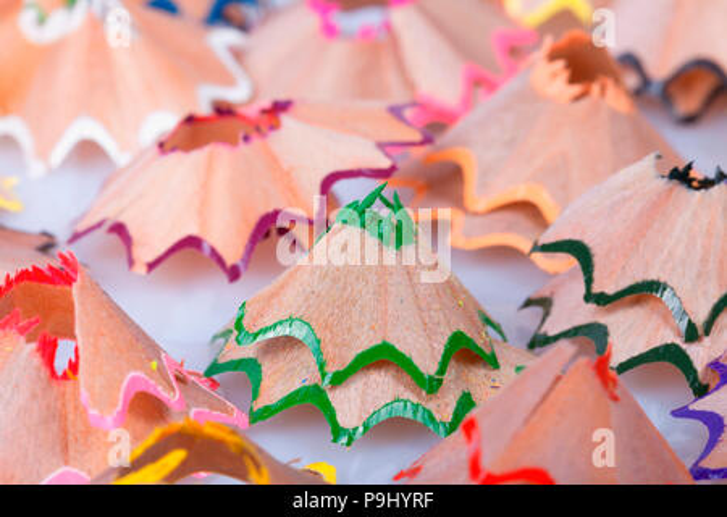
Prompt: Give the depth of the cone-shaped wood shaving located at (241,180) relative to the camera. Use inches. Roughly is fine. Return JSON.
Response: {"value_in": 4}

